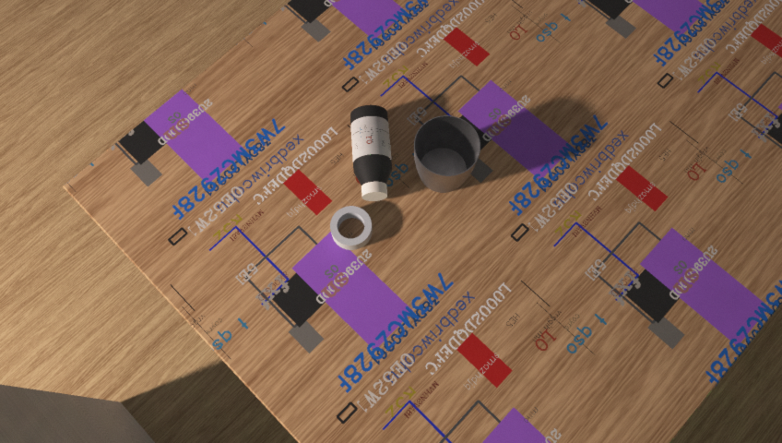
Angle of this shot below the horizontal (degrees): 71
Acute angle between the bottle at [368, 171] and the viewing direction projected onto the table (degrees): 4
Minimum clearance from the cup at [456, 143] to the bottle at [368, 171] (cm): 2.8
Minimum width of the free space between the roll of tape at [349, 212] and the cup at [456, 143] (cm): 7.6
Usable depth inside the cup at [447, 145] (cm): 6.7
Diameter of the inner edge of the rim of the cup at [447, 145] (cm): 7.3
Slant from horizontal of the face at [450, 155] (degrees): 1
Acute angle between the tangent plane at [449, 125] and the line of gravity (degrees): 4
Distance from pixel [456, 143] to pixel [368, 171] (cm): 11.6
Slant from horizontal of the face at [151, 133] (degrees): 0
